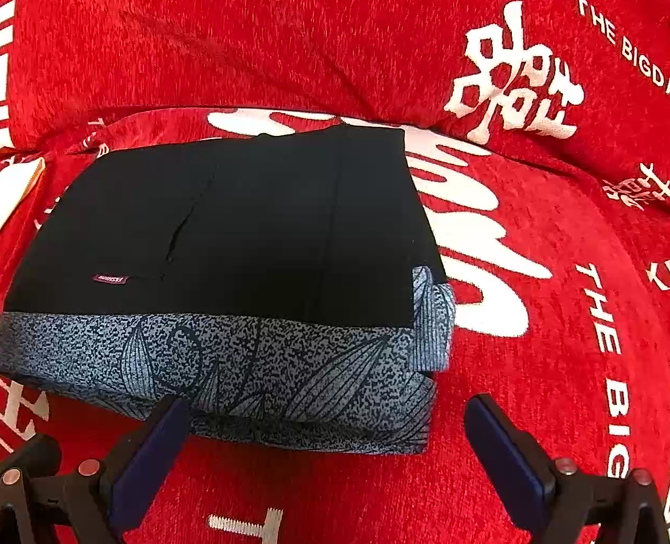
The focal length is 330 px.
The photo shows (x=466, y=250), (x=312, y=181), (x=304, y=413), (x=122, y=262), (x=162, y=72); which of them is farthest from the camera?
(x=162, y=72)

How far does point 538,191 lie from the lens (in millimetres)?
326

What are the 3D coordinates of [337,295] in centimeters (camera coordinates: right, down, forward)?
(0.1, 1.0, 13.4)

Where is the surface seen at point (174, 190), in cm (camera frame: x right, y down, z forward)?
(-9.6, -5.1, 17.7)

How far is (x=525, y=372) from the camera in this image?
7.23 inches

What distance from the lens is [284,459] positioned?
151mm

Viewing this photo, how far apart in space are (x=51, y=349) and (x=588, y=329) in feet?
1.20

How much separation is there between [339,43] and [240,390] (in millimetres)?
332

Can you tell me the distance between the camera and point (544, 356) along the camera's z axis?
0.629 feet

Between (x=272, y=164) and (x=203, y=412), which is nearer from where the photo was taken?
(x=203, y=412)

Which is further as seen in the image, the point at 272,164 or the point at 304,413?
the point at 272,164

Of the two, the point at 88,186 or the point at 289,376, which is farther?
the point at 88,186

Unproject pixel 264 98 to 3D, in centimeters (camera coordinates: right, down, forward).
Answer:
(-7.9, -20.4, 33.4)

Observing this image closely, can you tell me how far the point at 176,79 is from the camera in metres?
0.30

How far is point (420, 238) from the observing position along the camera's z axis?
0.17 metres

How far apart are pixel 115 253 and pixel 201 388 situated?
0.09 metres

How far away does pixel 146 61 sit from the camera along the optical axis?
28.0cm

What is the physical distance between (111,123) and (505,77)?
0.51m

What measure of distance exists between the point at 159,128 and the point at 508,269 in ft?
1.33

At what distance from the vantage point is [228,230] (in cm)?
15.7

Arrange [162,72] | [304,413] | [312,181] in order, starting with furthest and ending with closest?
1. [162,72]
2. [312,181]
3. [304,413]

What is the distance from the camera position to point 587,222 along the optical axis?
31.1 cm

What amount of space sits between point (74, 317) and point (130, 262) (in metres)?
0.04
